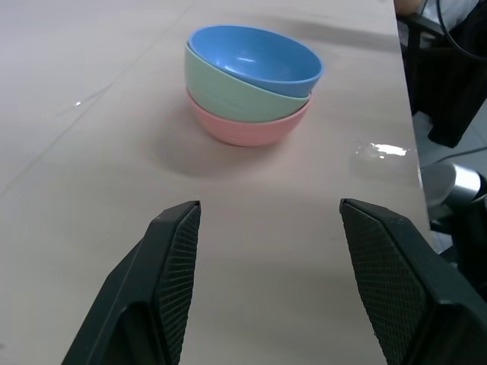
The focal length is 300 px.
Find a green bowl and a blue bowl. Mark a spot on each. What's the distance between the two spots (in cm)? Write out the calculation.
Green bowl: pixel (224, 95), depth ≈ 25.5 cm
Blue bowl: pixel (268, 60), depth ≈ 34.1 cm
Offset across the image ≈ 7.9 cm
Depth offset = 34.1 - 25.5 = 8.6 cm
Total distance = √(offset across the image² + depth offset²) = √(7.9² + 8.6²) = 11.7 cm
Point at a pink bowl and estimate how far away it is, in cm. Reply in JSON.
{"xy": [237, 133], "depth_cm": 27.9}
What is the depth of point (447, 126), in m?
0.916
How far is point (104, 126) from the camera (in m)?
0.336
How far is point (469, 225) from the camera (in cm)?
39.4
